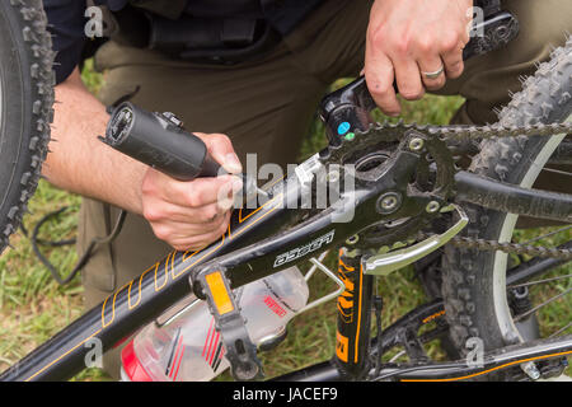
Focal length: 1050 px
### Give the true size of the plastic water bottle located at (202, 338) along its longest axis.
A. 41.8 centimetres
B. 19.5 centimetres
B.

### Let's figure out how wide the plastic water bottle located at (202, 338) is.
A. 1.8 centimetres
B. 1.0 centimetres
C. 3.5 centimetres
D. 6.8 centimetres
D.

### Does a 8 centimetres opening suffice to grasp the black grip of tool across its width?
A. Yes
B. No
A.

